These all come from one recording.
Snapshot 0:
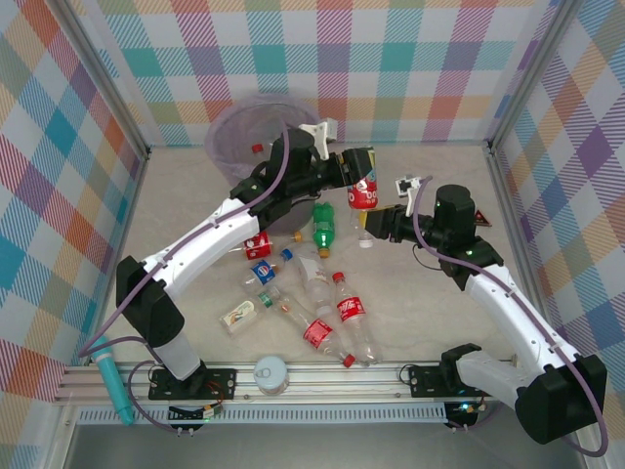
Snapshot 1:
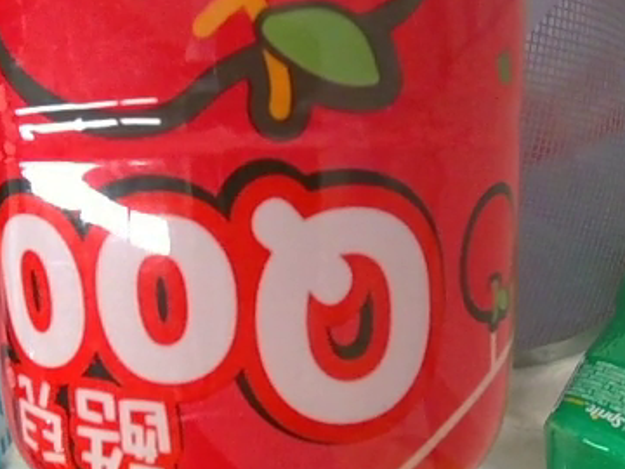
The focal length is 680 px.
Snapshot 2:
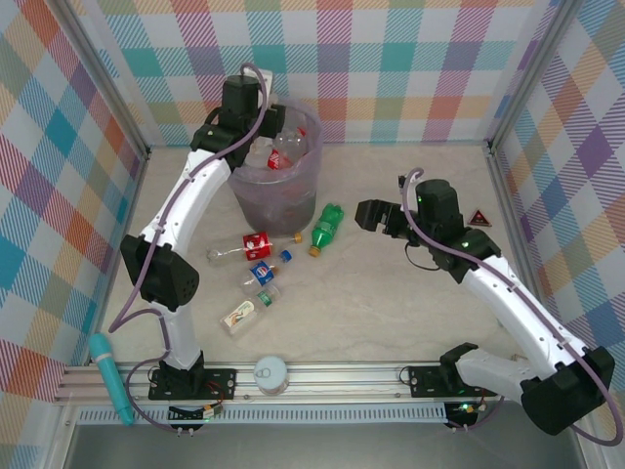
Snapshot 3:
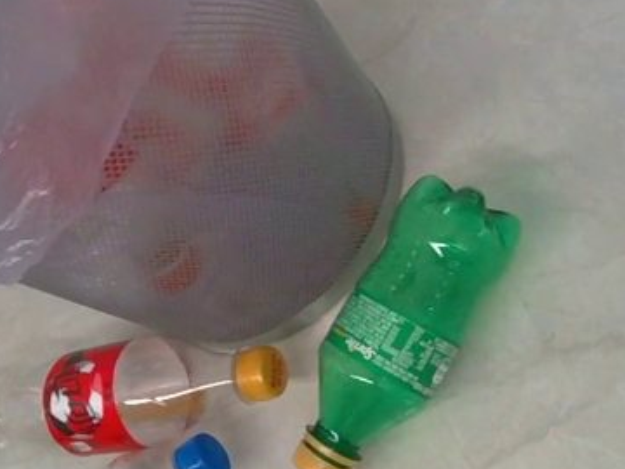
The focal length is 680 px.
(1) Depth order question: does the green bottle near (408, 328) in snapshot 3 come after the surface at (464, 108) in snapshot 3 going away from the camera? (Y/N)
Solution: N
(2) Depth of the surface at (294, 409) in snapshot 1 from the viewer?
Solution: 6.1 centimetres
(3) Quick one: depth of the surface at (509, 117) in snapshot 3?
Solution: 40.5 centimetres
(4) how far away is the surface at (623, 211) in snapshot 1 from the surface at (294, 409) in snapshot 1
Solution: 31.5 centimetres
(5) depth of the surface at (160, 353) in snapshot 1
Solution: 6.0 centimetres
